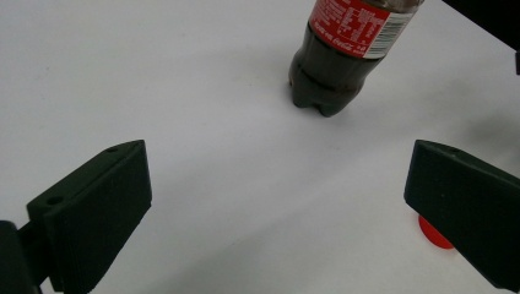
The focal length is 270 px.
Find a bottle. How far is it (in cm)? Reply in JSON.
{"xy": [355, 27], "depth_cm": 16.3}
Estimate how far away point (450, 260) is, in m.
0.182
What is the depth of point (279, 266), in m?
0.155
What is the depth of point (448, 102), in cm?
28.9
